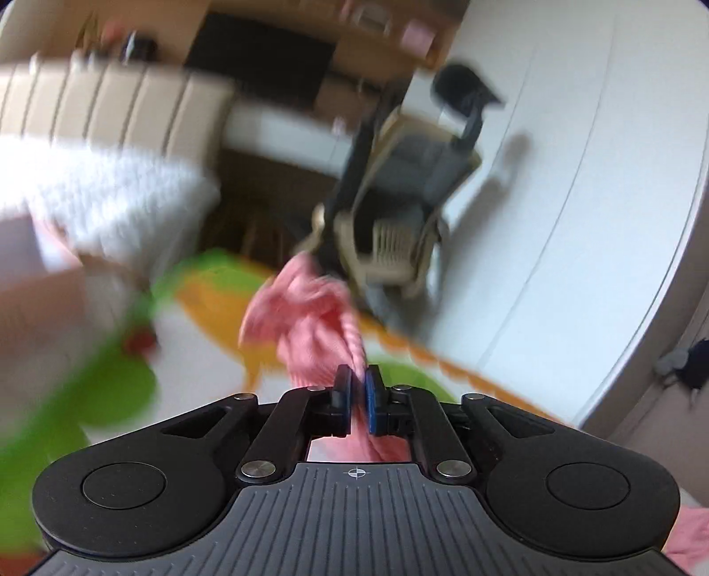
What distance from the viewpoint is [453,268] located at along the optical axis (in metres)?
1.172

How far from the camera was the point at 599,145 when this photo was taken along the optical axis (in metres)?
0.648

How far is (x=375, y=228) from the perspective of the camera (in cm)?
94.1

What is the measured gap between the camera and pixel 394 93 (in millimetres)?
1491

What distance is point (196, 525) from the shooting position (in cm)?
4.1

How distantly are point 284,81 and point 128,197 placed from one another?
3.676 feet

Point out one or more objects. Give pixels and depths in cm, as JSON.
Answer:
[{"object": "office chair", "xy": [399, 231], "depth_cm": 100.7}, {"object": "colourful printed mat", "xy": [110, 385], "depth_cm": 20.8}, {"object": "pink garment", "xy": [309, 320], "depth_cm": 16.6}]

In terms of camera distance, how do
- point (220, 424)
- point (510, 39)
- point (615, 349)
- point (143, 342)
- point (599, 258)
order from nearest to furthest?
point (220, 424) → point (143, 342) → point (615, 349) → point (599, 258) → point (510, 39)

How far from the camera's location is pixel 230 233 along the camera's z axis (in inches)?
56.46

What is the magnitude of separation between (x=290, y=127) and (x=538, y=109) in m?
0.898

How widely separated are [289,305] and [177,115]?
1.151m

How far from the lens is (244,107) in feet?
3.441

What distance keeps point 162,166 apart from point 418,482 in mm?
1055

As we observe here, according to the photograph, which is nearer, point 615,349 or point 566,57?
point 615,349

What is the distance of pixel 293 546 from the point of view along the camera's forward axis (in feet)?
0.131

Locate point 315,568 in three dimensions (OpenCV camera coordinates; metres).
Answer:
(-0.006, 0.041, 0.036)

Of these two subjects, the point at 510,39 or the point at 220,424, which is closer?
the point at 220,424

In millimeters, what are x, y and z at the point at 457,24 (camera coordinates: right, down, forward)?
(565, -1476, 1316)
